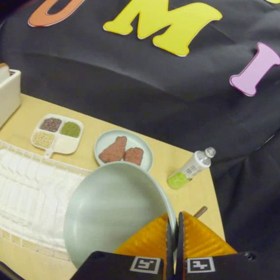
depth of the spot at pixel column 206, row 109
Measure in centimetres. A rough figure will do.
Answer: 66 centimetres.
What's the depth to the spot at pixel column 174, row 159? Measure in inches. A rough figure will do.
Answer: 26 inches.
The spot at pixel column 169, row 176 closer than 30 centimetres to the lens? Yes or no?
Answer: No.
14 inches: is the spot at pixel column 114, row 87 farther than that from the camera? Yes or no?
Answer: Yes.
